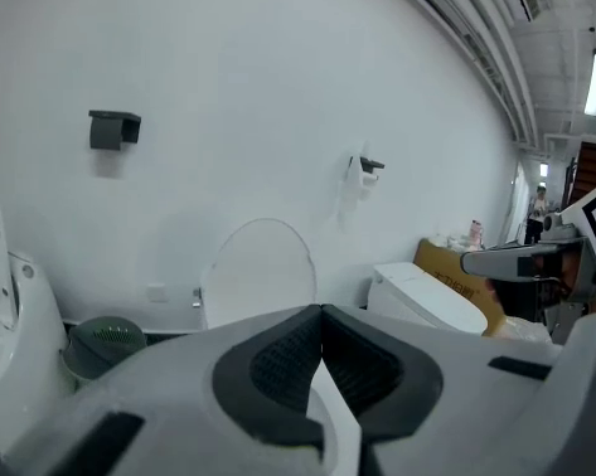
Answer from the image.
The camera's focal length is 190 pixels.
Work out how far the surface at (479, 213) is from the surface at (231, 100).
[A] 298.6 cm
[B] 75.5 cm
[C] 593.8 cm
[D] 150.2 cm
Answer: A
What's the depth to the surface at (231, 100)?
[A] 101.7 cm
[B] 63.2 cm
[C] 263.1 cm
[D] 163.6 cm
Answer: B
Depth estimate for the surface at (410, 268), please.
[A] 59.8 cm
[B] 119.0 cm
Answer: B
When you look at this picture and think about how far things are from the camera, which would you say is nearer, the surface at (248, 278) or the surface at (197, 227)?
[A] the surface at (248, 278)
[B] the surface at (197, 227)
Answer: A
